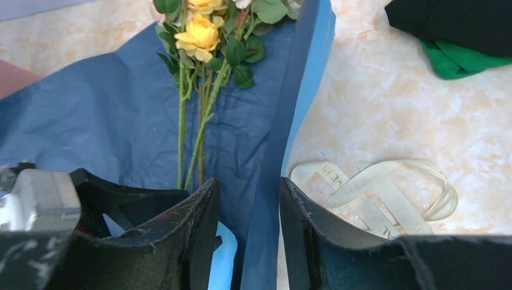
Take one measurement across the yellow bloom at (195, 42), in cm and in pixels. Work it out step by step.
Actual span ≈ 5.5 cm
Opposite edges: (189, 55), (207, 19)
Apparent span = √((207 - 189)² + (55 - 19)²) = 40 px
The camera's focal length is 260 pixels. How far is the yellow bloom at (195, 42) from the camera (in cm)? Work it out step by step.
Depth = focal length · actual span / apparent span = 260 · 5.5 / 40 = 35.8 cm
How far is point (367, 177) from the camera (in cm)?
32.2
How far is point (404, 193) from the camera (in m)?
0.309
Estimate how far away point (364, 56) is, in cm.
36.1
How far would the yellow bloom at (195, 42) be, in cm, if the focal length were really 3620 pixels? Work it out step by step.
Depth = focal length · actual span / apparent span = 3620 · 5.5 / 40 = 497.8 cm
